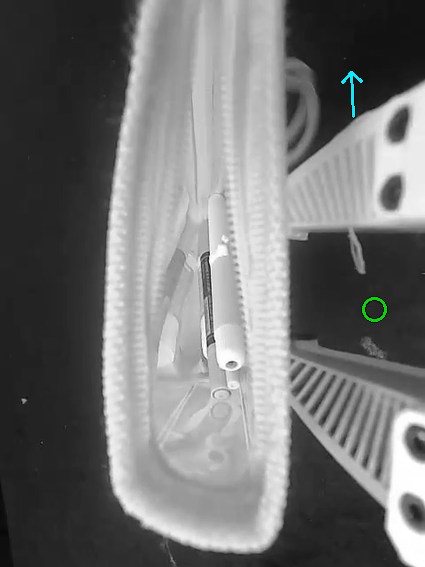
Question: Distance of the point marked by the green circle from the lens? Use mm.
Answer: 267

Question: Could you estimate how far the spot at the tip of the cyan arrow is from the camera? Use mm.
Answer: 244

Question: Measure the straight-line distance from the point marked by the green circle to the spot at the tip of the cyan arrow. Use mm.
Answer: 149

